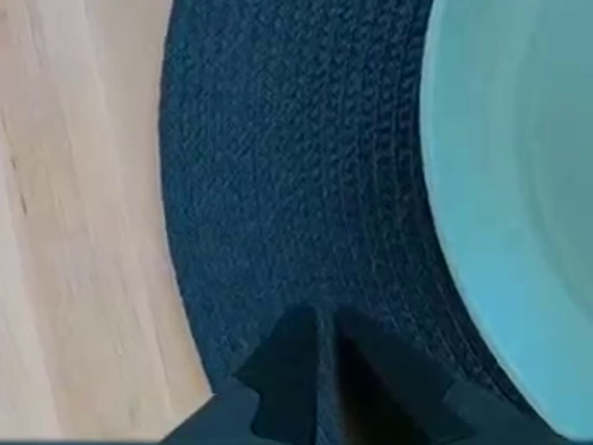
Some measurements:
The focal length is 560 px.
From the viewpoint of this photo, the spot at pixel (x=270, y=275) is 6.7 in away.
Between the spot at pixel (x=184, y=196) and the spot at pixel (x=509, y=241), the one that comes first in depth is the spot at pixel (x=509, y=241).
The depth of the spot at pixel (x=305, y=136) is 6.6 in.
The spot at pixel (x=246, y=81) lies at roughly 6.7 in from the camera.
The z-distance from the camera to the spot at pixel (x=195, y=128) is 6.9 in.
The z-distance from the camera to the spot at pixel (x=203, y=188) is 6.9 in.
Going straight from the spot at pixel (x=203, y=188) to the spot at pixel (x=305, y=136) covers 1.4 in.
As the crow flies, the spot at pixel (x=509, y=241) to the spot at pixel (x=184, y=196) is 3.8 in.
